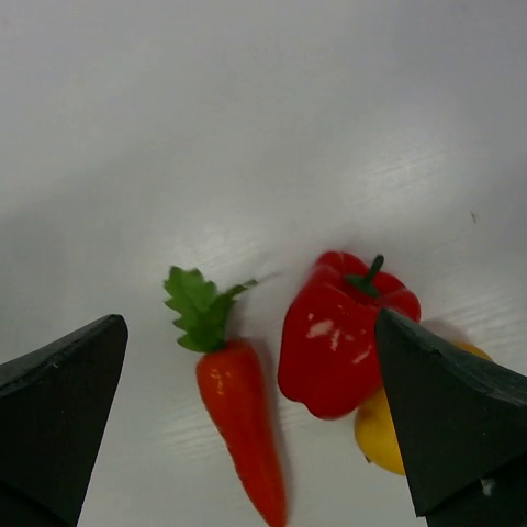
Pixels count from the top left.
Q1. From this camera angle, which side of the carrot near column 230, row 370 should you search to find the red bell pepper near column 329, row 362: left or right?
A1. right

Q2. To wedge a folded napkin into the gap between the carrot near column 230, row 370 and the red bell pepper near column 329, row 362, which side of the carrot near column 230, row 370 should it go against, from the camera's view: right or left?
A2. right

